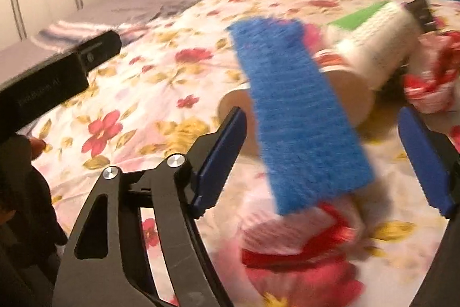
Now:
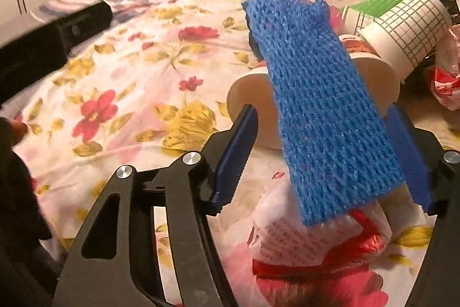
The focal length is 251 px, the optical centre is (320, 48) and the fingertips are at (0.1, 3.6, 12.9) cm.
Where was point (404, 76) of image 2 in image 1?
[379, 84]
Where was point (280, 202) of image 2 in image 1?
[262, 198]
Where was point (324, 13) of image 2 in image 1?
[299, 33]
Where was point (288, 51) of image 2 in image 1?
[266, 68]
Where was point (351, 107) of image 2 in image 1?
[322, 114]
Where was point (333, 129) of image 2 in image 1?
[305, 134]
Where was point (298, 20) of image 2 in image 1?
[275, 41]
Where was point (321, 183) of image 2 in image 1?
[292, 179]
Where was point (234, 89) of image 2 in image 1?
[223, 104]
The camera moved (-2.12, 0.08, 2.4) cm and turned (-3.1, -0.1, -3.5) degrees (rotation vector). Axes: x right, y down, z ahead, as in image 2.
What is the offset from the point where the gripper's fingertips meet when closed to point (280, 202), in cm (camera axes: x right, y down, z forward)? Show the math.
In image 1: (262, 198)
Lens distortion: too large to triangulate
Estimated depth ≈ 11.6 cm
Right of the camera ≈ -2.2 cm
Down from the camera ≈ 8.4 cm
From the fingertips = (right, down, depth) - fingertips = (-2.2, 8.4, 11.6) - (0.1, 3.6, 12.9) = (-2.3, 4.8, -1.3) cm
Is that point where the fingertips would close? no
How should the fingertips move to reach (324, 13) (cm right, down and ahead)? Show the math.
In image 1: (299, 33)
Lens distortion: small
With the camera's turn undone = (299, 33) rotated by (3.1, 0.1, 3.5) degrees = (301, 18)
Shift in x = 301 - 324 = -23 px
Pixels from centre = 301 - 320 = -19 px
Depth = (focal length * move right - pixels from centre * move ahead) / shift = (251 * (-2.12) - (-19) * 2.4) / (-23) = (-532.12 - (-45.6)) / (-23) = -486.52 / (-23) = 21.2 cm
Right of the camera = (x - centre x) * depth / focal length = (324 - 320) * 21.2 / 251 = 0.3 cm
Down from the camera = (y - centre y) * depth / focal length = (13 - 48) * 21.2 / 251 = -3.0 cm
From the fingertips = (right, down, depth) - fingertips = (0.3, -3.0, 21.2) - (0.1, 3.6, 12.9) = (0.2, -6.6, 8.3) cm
Is that point where the fingertips would close? no
